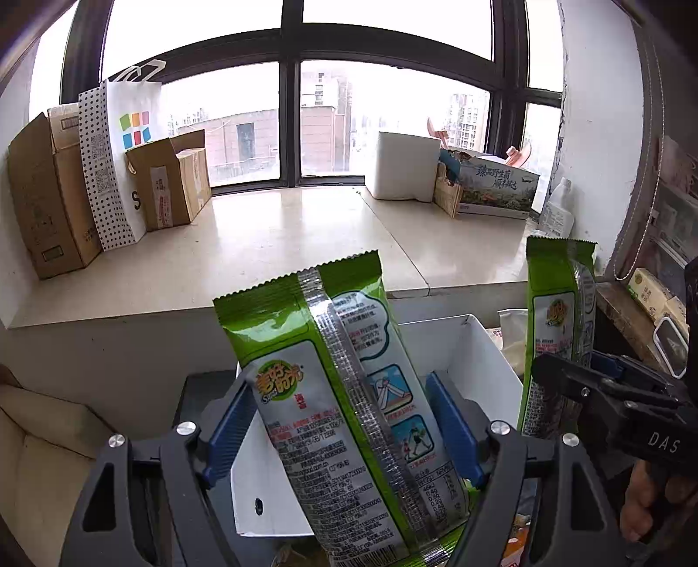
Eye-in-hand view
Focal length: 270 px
Q1. Hey, which is nearer the camera, the spot at pixel column 210, row 189 or the spot at pixel column 241, row 332?
A1. spot at pixel column 241, row 332

Q2. How far is the spot at pixel column 466, row 164 to the spot at pixel column 242, row 397 in millimeters? Number only.
A2. 662

Q3. Checking: how far is the spot at pixel column 555, row 311 from my camera right now in millimeters? Number only.
A3. 114

Q4. What is the distance between the camera and the spot at pixel column 466, row 164 in millimeters? Number only.
A4. 534

Q5. Less than 200 millimetres from the camera: is that where the spot at pixel column 537, row 269 is? (yes/no)
A5. Yes.

Q6. What depth does the camera see the spot at pixel column 242, row 397 at in millimeters? Number only.
A6. 94

Q7. So how far away from us is the spot at pixel column 138, row 167 in this picture in millimeters? Number only.
A7. 402

Q8. How far is it from the spot at pixel column 241, row 332 over to the spot at pixel column 537, row 269 in millimeters? Number only.
A8. 150

